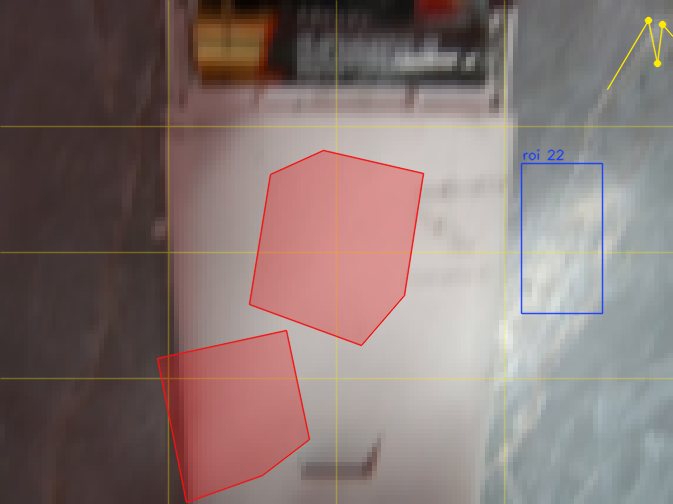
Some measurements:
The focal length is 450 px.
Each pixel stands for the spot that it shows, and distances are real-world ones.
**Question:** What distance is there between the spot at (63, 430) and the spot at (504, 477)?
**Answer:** 9.2 centimetres

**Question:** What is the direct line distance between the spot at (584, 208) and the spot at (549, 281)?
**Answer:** 1.4 centimetres

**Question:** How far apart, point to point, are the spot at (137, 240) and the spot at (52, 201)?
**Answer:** 1.7 centimetres

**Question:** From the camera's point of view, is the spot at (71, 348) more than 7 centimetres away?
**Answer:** Yes

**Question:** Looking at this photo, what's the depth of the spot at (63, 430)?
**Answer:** 9.0 centimetres

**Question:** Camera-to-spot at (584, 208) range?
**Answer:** 8.4 centimetres

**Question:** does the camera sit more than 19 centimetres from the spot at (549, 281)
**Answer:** No

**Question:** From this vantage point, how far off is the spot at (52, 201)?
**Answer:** 8.4 centimetres

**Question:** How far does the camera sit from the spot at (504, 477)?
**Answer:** 9.1 centimetres

